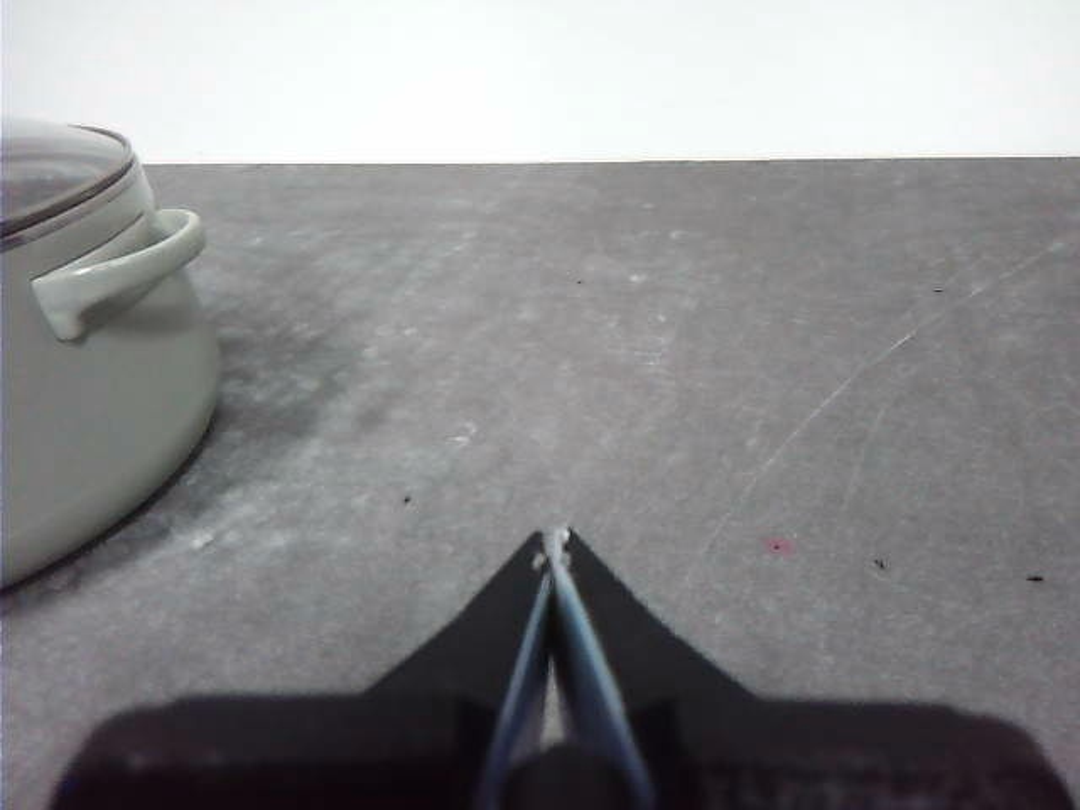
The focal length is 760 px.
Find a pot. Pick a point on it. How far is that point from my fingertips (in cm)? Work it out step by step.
Where the fingertips would meet: pixel (552, 549), depth ≈ 13.4 cm
Pot: pixel (93, 373), depth ≈ 29.1 cm
Ahead = object depth − fingertip depth = 29.1 − 13.4 = 15.7 cm
Right of the fingertips ≈ -17.5 cm
Down from the fingertips ≈ -3.7 cm
Straight-line distance = √(ahead² + right² + down²) = √(15.7² + (-17.5)² + (-3.7)²) = 23.8 cm
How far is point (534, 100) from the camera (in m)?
0.749
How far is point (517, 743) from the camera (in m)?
0.091
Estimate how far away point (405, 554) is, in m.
0.309
